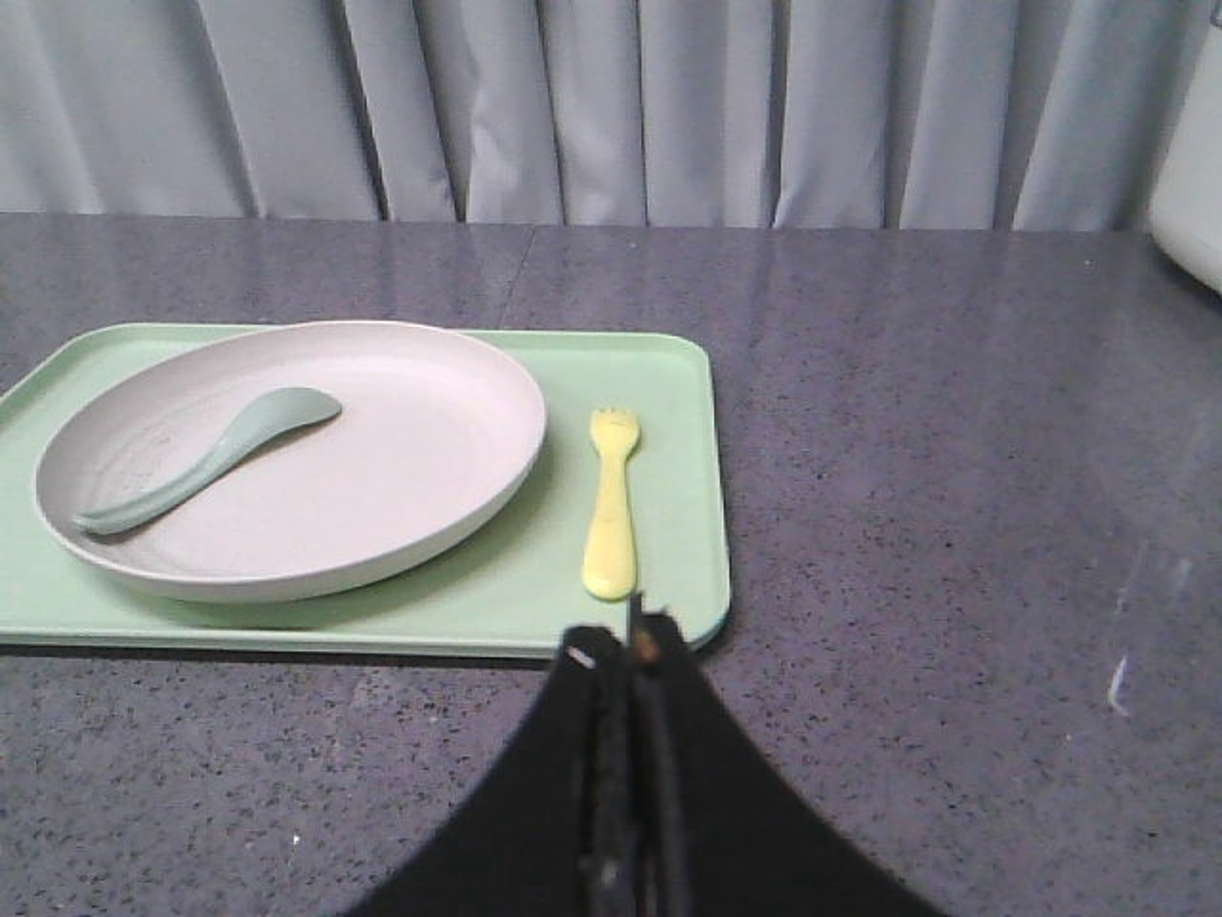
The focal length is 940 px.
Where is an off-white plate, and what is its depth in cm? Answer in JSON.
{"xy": [289, 449], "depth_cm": 46.3}
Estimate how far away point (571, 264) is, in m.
0.689
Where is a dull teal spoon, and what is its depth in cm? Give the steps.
Location: (212, 461)
Opposite edges: (79, 530), (322, 392)
Apparent size = √((322 − 79)² + (530 − 392)²) = 279 px
Physical size ≈ 13.2 cm
Depth = focal length × physical size / apparent size = 940 × 13.2 / 279 = 44.5 cm
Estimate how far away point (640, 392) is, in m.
0.523
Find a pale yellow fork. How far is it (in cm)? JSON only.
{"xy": [611, 505], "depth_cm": 42.6}
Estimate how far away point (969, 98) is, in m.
0.703
